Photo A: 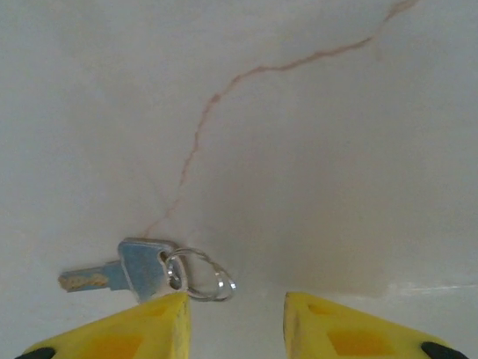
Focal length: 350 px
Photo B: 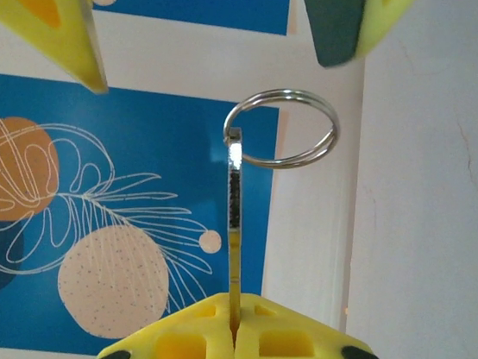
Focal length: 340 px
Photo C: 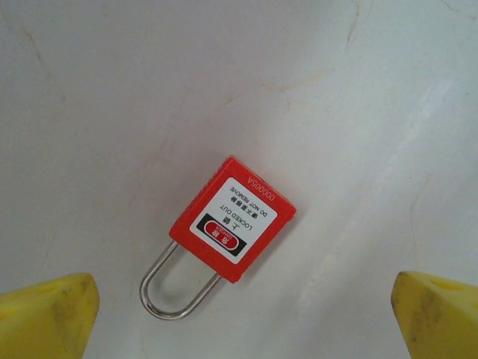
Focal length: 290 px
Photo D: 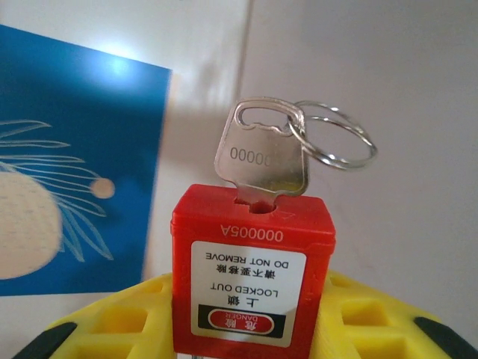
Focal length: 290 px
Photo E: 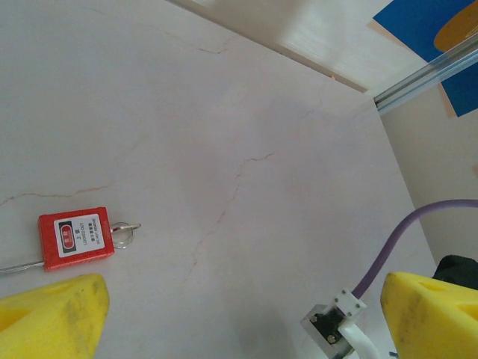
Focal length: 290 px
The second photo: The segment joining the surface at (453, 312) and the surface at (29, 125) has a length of 23.8 in.
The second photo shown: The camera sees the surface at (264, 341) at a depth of 2.7 in.
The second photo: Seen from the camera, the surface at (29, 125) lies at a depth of 20.8 in.
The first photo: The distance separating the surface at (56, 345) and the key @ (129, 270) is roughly 2.0 in.
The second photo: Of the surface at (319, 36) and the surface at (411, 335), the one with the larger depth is the surface at (411, 335).
